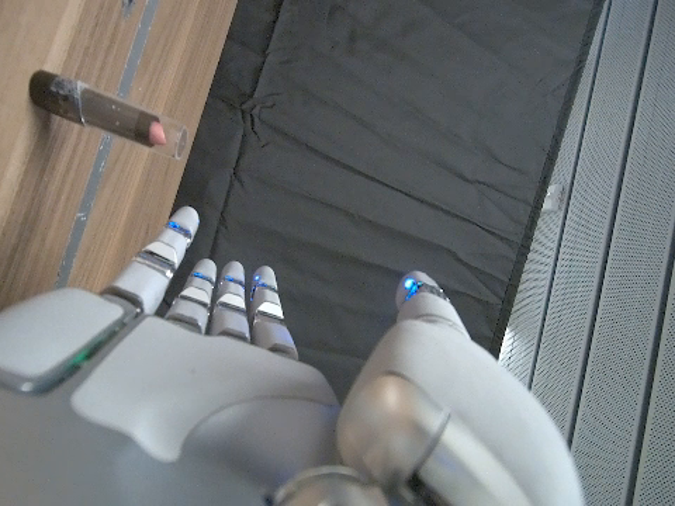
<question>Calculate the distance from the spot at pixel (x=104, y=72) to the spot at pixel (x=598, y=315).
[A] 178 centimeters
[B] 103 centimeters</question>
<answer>[A]</answer>
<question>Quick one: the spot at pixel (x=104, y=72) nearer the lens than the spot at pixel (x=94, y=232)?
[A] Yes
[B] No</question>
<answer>[A]</answer>
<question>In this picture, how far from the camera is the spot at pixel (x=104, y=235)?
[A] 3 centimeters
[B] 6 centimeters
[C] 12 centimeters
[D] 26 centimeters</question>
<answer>[D]</answer>
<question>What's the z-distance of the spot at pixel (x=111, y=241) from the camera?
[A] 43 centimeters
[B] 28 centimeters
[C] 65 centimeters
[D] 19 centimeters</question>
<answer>[B]</answer>
